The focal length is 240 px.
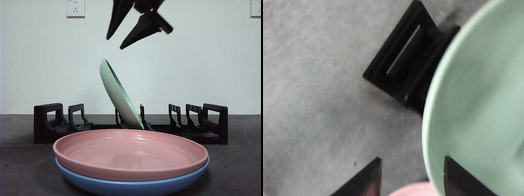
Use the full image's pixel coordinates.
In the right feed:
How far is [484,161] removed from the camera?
0.226 metres

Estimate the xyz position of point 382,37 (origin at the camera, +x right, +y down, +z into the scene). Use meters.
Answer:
(-0.019, -0.101, 0.413)

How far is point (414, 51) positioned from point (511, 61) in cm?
14.9

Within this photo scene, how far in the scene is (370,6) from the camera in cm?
44.3

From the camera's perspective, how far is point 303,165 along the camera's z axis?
0.411 metres

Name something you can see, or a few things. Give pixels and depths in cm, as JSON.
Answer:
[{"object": "green plate", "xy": [504, 97], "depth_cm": 21.4}]

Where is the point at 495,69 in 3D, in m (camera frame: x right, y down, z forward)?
(0.084, -0.024, 0.197)

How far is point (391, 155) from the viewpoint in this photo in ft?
1.136

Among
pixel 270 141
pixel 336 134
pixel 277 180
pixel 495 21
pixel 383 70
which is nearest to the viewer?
pixel 495 21

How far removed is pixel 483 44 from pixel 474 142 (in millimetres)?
90

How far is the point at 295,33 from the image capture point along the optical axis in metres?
0.512

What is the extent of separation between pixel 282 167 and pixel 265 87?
6.80 inches

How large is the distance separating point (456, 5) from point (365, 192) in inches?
13.47

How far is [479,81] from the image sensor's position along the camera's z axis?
194 millimetres

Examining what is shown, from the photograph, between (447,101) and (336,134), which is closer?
(447,101)

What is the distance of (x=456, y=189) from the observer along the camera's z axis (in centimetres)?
9.2

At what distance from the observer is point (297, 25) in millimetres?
518

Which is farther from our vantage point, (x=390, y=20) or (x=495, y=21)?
(x=390, y=20)
